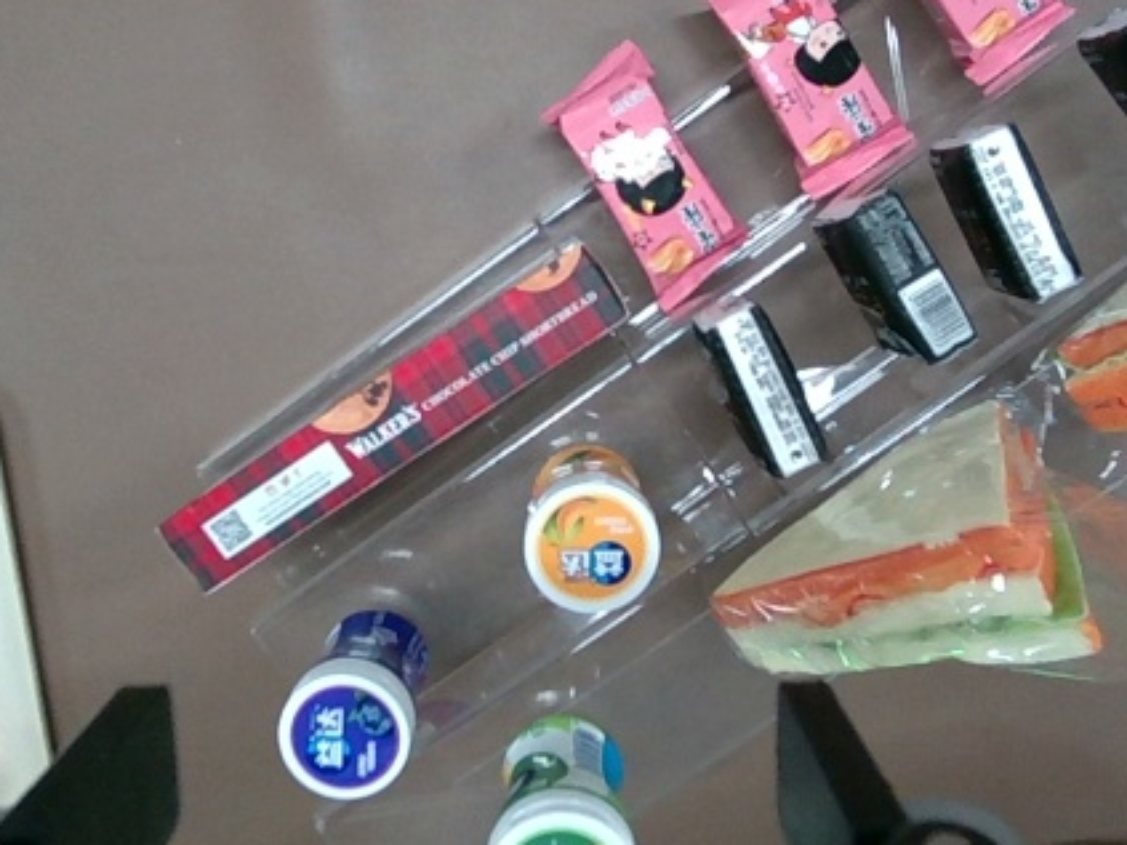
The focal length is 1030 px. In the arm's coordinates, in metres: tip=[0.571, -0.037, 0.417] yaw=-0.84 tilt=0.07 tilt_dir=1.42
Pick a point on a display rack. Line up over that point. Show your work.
Display rack: at (427, 550)
Spot straight below the gripper: (569, 383)
Offset right in the picture ≈ -0.075 m
Offset up in the picture ≈ -0.084 m
Picture right, in the arm's axes = (cos(yaw), sin(yaw)) = (cos(-0.84), sin(-0.84)) = (0.667, -0.745)
Picture up, in the arm's axes = (-sin(yaw), cos(yaw)) = (0.745, 0.667)
Move = offset right × picture right + offset up × picture up = -0.075 × (0.667, -0.745) + (-0.084) × (0.745, 0.667) = (-0.113, 0.000) m
Goal = tip + move = (0.571, -0.037) + (-0.113, 0.000) = (0.458, -0.037) m
Length of the move = √((-0.113)² + 0.000²) = 0.113 m
Lined up before moving (within 0.02 m)? 0.113 ≥ 0.02, so no
